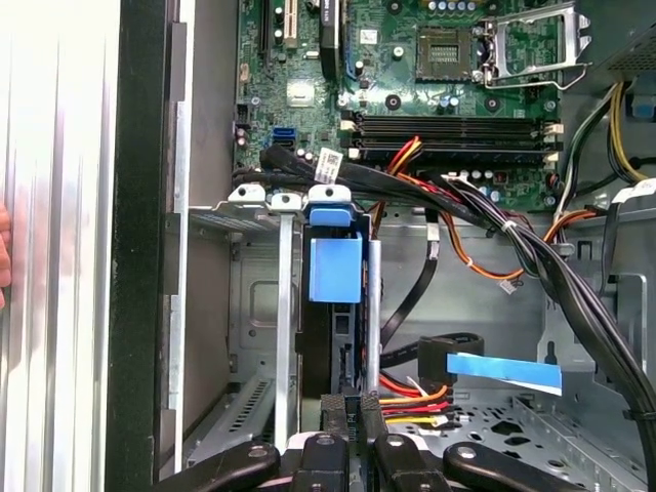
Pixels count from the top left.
Input: Taking depth into account, what's the distance between pixel (621, 112) and pixel (366, 277)?
A: 28 cm B: 19 cm
Output: A
Input: Taking depth into account, what's the distance between pixel (415, 309) and pixel (18, 325)?
A: 22 cm B: 32 cm C: 10 cm D: 14 cm
Output: B
Input: Taking depth into account, what's the distance between pixel (532, 138) and pixel (77, 270)?
A: 37 cm B: 56 cm
Output: A
Input: Compare the depth of pixel (532, 138) and pixel (366, 277). Which is farther?
A: pixel (532, 138) B: pixel (366, 277)
Output: A
Input: Can you tell how far pixel (376, 166) is from the camera?
A: 53 cm B: 29 cm
Output: B
Input: Distance of pixel (415, 309) from the lens?
A: 19 cm B: 55 cm C: 32 cm
Output: C
Input: How far into the scene is pixel (18, 325), counting from the camera?
A: 65 cm B: 33 cm
Output: B
